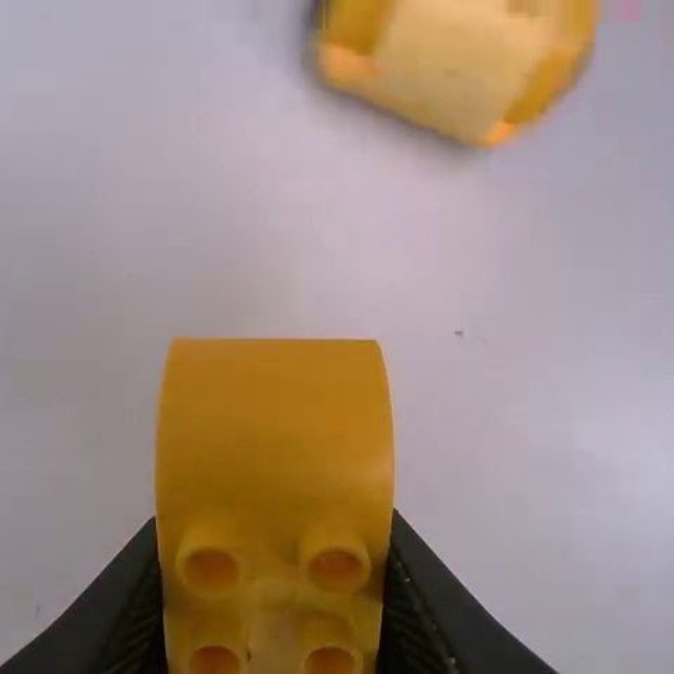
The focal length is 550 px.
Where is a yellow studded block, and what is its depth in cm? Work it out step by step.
Pixel: (275, 438)
Edges: (156, 506), (392, 506)
Apparent span = 392 - 156 = 236 px
True span ≈ 3.3 cm
Depth = focal length × true span / apparent span = 550 × 3.3 / 236 = 7.7 cm
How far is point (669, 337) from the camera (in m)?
0.166
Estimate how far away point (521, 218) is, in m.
0.155
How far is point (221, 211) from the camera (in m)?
0.149
